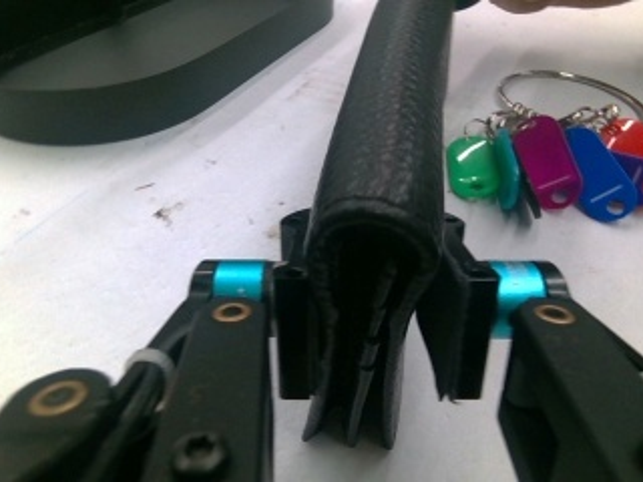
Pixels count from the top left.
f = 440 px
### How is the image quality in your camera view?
The picture is a little soft and grainy, but the main objects are still clear.

### how far is it the spot at column 207, row 362 to the tags near column 569, row 165
about 0.189 meters

### What depth would a depth sensor at the camera report for the spot at column 595, row 342?
about 0.064 meters

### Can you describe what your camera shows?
Two black gripper jaws with shiny blue parts are on either side of a black textured folded item that looks like a wallet, with a ring of colourful key tags and a dark grey rounded object on the white surface behind.

### Estimate depth: the tags near column 569, row 165.
about 0.192 meters

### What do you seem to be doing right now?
I seem to be gripping a black, leather-like folded item between my jaws, over a white surface.

